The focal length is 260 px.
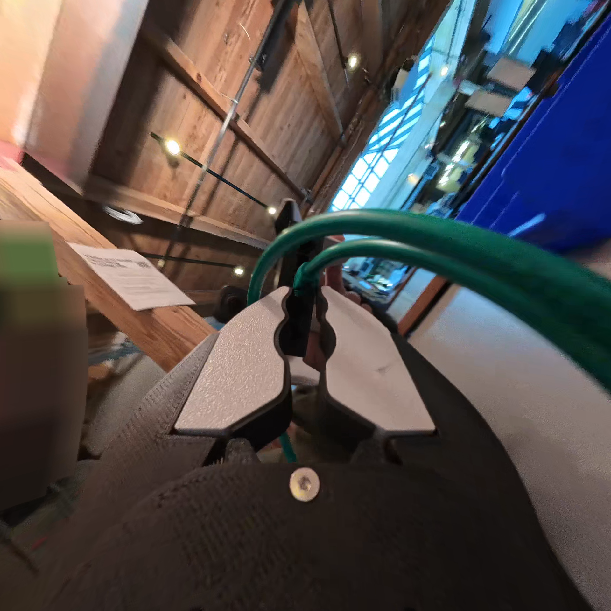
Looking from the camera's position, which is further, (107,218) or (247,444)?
(107,218)

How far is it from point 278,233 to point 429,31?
22.315 feet

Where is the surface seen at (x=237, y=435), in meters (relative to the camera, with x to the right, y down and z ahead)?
(-0.017, 0.032, 0.063)

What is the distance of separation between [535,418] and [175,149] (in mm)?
3233

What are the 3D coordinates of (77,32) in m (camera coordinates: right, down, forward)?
(-1.093, -1.308, 1.229)

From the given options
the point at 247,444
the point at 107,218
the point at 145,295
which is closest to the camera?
the point at 247,444

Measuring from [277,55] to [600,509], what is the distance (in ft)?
13.863

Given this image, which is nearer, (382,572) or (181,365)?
(382,572)

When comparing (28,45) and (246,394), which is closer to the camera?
(246,394)

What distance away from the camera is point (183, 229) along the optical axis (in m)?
3.424

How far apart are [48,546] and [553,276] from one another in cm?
41.5

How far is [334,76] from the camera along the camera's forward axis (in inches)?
161.46

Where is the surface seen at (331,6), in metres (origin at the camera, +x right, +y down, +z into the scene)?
(0.326, -3.757, 3.225)

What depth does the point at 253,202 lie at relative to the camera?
4.298m

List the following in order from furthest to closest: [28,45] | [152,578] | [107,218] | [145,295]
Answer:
[107,218], [28,45], [145,295], [152,578]

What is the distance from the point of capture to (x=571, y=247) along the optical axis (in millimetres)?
255

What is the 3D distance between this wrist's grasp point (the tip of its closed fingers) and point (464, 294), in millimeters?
476

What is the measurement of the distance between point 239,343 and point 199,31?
3.401 metres

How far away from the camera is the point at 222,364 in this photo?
81mm

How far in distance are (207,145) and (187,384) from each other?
3634 mm

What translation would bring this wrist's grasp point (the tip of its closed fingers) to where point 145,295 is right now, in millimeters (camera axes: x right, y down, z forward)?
(-613, -29, 838)

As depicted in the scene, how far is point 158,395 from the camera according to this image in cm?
7.2

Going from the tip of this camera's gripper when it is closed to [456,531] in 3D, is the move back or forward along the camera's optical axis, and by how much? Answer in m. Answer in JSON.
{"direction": "back", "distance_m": 0.101}

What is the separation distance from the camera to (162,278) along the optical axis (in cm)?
116.3

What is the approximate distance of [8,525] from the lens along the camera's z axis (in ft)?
0.794

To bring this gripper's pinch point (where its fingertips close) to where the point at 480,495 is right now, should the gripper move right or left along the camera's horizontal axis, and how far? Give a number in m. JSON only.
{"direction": "right", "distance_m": 0.035}

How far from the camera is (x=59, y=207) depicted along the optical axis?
1.232 m
